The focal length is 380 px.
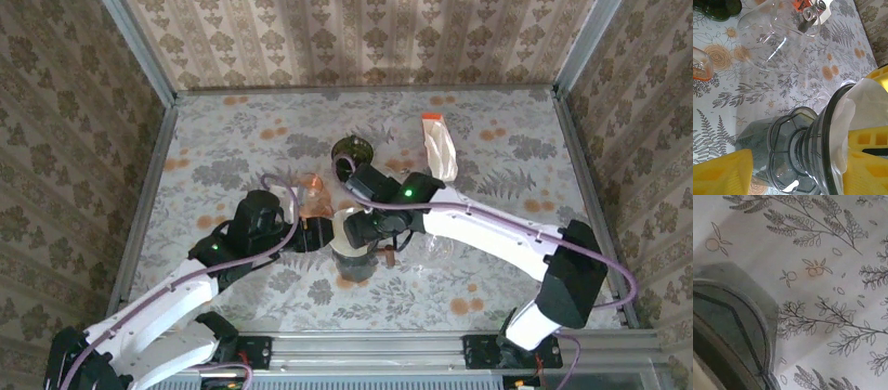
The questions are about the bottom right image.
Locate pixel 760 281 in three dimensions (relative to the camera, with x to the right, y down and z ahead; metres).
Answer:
(-0.019, -0.007, 0.230)

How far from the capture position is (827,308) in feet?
0.762

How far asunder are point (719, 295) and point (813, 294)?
0.346 ft

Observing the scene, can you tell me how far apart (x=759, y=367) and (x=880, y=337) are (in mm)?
117

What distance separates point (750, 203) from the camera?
225 mm

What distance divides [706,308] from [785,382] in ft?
0.389

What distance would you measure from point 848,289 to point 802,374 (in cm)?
6.0

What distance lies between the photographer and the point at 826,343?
0.769 feet

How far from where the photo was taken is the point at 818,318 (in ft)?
0.764

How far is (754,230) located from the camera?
0.226m

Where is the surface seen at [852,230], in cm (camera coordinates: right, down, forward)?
(3.7, -3.7, 22.7)

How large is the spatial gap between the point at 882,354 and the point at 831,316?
39 mm

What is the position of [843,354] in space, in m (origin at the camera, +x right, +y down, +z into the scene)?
(0.032, 0.037, 0.235)

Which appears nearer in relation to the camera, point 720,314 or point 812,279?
point 720,314

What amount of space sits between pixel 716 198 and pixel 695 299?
0.110 m

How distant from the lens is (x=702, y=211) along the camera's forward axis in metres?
0.225

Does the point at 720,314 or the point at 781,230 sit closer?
the point at 720,314

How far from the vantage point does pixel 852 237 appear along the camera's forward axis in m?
0.228

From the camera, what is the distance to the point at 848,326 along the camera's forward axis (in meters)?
0.233

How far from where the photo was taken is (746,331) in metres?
0.135
